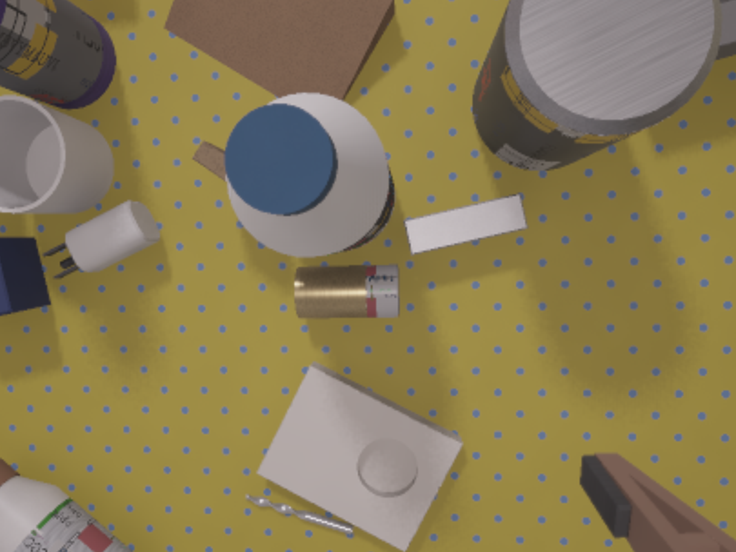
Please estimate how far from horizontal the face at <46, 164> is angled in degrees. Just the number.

0

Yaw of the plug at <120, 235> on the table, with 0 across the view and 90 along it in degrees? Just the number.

26

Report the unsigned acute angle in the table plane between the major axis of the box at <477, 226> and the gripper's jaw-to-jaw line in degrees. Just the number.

12

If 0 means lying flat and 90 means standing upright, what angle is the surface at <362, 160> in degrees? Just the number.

64

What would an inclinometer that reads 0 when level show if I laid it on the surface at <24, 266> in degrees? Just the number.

90

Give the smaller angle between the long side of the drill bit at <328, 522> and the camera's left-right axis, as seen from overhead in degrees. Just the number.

15

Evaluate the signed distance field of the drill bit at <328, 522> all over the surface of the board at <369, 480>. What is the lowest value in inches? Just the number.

0.2

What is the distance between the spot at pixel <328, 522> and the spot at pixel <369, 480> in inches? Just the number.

1.3

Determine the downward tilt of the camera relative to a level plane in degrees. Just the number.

85

